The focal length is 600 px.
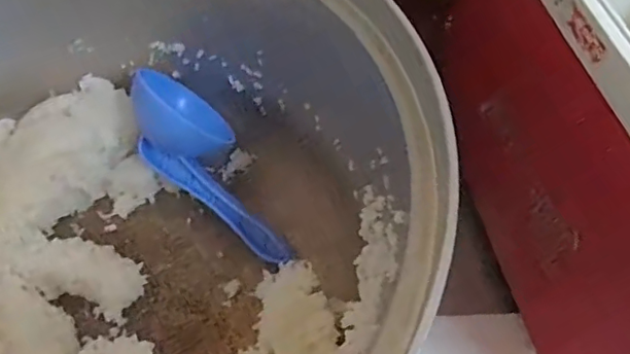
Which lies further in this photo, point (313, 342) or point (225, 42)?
point (225, 42)

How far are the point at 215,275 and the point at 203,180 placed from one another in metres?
0.080

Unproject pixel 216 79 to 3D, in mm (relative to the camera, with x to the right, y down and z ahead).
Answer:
(-89, -88, 537)

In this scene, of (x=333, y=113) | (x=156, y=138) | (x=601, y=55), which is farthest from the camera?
(x=156, y=138)

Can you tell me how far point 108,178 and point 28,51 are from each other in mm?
129

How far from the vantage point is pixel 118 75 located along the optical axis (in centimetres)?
55.1

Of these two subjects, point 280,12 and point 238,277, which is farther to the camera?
point 238,277

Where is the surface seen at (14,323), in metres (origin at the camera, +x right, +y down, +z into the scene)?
(-0.215, 0.105, 0.428)

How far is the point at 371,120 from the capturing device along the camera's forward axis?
0.438 meters

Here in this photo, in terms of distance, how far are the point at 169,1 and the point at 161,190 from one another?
16.3 cm

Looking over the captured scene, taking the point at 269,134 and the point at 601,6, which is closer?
the point at 601,6

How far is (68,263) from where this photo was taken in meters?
0.470

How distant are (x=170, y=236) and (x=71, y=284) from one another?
0.287 ft

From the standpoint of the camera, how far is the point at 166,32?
0.517m

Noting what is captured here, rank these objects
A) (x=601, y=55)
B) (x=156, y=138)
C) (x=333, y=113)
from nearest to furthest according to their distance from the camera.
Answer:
(x=601, y=55) < (x=333, y=113) < (x=156, y=138)

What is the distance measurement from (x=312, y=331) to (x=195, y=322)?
0.347 feet

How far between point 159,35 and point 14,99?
148 mm

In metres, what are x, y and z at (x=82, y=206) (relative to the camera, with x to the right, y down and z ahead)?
(-0.207, 0.026, 0.533)

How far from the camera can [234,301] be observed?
1.575 feet

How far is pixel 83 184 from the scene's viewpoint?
521mm

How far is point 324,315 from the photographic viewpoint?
1.393 ft

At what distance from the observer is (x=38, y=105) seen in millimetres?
539

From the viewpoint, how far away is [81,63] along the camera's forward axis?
21.28 inches
